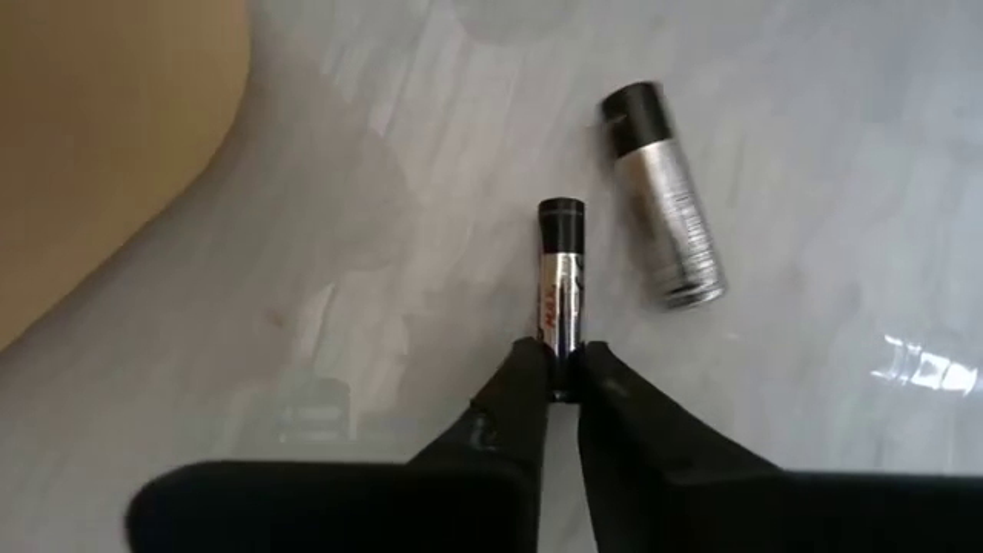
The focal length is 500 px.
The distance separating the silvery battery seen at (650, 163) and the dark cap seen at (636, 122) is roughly 0.9 cm.
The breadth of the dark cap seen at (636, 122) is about 1.2 cm.
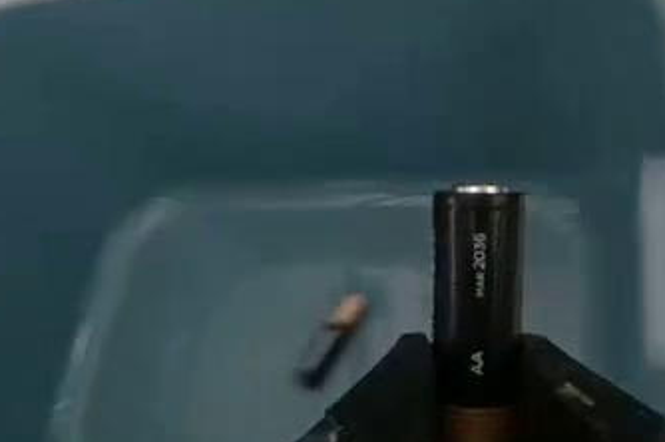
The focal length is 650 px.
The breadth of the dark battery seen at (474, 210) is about 1.2 cm.
